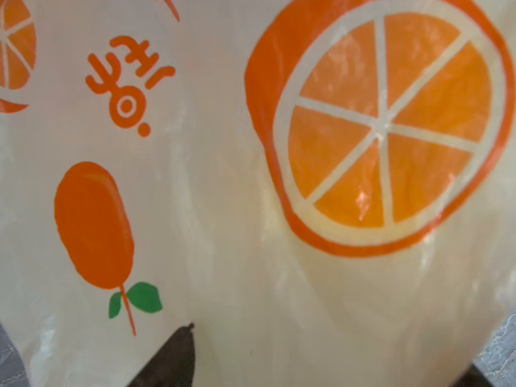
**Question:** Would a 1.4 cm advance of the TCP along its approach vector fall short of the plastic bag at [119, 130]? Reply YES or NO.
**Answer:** YES

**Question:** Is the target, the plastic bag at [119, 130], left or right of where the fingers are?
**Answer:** left

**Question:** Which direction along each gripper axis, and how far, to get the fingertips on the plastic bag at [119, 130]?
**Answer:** left 5.9 cm, up 4.7 cm and forward 3.4 cm

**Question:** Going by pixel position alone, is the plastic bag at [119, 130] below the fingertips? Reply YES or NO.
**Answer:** NO

